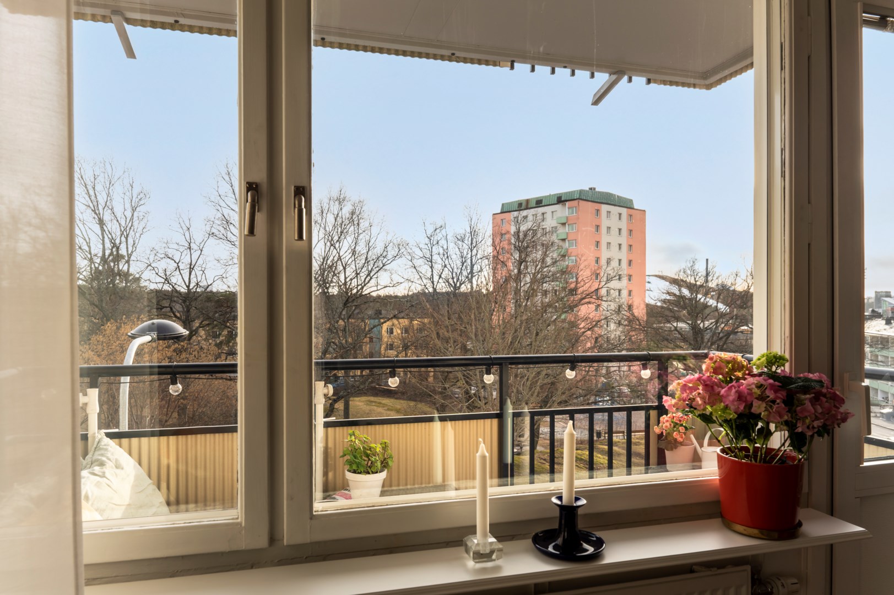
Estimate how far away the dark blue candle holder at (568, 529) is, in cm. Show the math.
Opposite edges: (531, 540), (604, 540)
True span ≈ 13.9 cm
Apparent span = 604 - 531 = 73 px
Focal length ≈ 590 px
Distance = focal length × true span / apparent span = 590 × 13.9 / 73 = 112.3 cm
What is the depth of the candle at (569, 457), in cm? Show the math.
Opposite edges: (570, 420), (568, 505)
True span ≈ 16.3 cm
Apparent span = √((570 - 568)² + (505 - 420)²) = 85 px
Distance = focal length × true span / apparent span = 590 × 16.3 / 85 = 113.1 cm
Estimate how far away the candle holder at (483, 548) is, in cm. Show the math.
Opposite edges: (464, 548), (503, 548)
True span ≈ 7.3 cm
Apparent span = 503 - 464 = 39 px
Distance = focal length × true span / apparent span = 590 × 7.3 / 39 = 110.4 cm
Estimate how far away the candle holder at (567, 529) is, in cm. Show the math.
Opposite edges: (531, 540), (604, 540)
True span ≈ 13.9 cm
Apparent span = 604 - 531 = 73 px
Distance = focal length × true span / apparent span = 590 × 13.9 / 73 = 112.3 cm
